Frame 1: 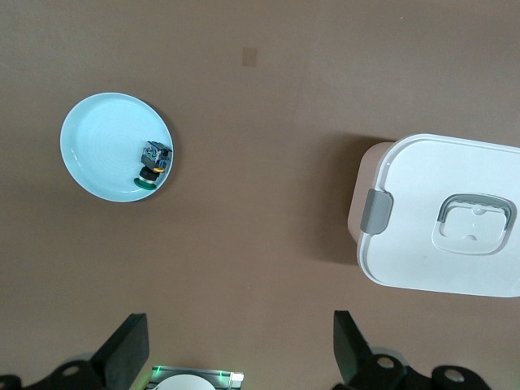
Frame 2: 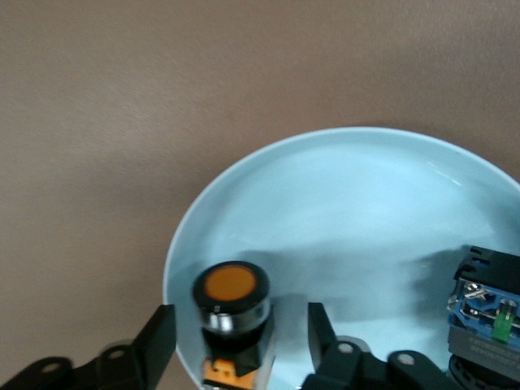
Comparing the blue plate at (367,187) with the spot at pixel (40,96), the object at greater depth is the spot at pixel (40,96).
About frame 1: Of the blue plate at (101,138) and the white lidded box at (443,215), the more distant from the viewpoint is the blue plate.
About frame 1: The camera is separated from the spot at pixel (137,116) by fifty-four centimetres.
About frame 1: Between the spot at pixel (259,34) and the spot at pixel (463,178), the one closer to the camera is the spot at pixel (463,178).
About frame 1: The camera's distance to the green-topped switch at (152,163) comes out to fifty-two centimetres.
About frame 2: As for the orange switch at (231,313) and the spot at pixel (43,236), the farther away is the spot at pixel (43,236).
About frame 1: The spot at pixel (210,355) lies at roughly sixty-eight centimetres from the camera.
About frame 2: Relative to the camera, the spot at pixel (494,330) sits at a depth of twelve centimetres.
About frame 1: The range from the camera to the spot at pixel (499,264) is forty-nine centimetres.
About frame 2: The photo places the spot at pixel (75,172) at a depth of eighteen centimetres.
